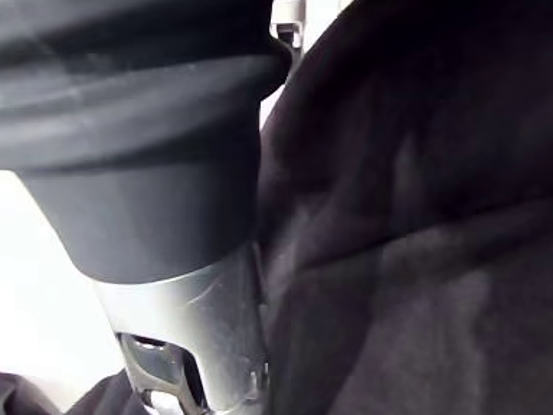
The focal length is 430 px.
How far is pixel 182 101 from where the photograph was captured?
5.0 centimetres

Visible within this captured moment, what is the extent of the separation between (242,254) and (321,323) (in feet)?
0.143

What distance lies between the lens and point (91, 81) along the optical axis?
0.047 m

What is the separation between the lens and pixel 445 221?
0.095 m

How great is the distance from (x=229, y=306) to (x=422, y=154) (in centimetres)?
5.5

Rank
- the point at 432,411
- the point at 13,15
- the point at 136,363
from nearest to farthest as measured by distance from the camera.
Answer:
the point at 13,15 → the point at 136,363 → the point at 432,411

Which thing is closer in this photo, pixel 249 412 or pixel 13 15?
pixel 13 15

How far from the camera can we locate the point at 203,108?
0.051 m

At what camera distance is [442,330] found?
0.300ft

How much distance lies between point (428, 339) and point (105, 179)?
72 millimetres

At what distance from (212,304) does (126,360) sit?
18mm

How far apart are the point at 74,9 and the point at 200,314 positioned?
1.64 inches

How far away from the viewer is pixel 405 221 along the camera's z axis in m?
0.098

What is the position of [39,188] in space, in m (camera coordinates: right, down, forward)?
(-0.029, -0.002, 0.054)

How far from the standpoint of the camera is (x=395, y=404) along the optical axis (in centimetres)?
9.3

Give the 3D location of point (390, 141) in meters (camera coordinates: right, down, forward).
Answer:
(0.026, -0.015, 0.098)

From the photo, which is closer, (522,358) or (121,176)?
(121,176)

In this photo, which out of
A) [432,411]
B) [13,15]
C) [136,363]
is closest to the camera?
[13,15]

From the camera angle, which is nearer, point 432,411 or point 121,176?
point 121,176

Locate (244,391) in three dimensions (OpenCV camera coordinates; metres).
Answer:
(-0.005, 0.030, 0.073)

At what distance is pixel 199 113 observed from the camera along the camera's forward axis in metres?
0.051

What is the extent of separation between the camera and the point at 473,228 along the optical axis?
9.2cm
